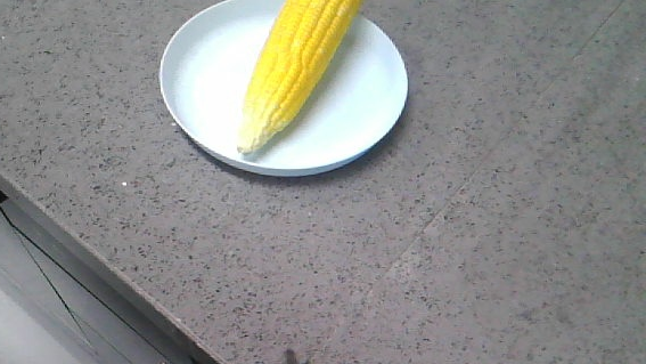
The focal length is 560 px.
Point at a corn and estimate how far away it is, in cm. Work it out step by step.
Location: (308, 32)
Endpoints: (261, 54), (315, 83)
Apparent size = sqrt((315 - 261)^2 + (83 - 54)^2) = 61 px
Physical size: about 4.4 cm
Depth = focal length * physical size / apparent size = 560 * 4.4 / 61 = 40.4 cm
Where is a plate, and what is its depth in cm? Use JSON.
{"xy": [356, 104], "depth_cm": 43.5}
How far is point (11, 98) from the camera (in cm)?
42.5
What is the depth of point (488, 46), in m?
0.479
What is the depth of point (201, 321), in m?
0.343
